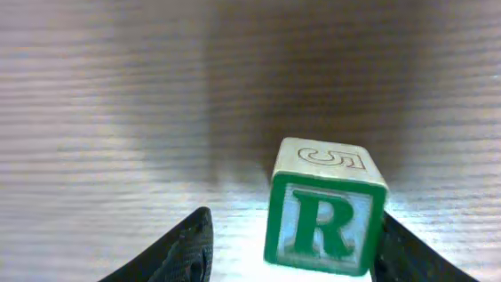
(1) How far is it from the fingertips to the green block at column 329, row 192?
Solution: 3.0cm
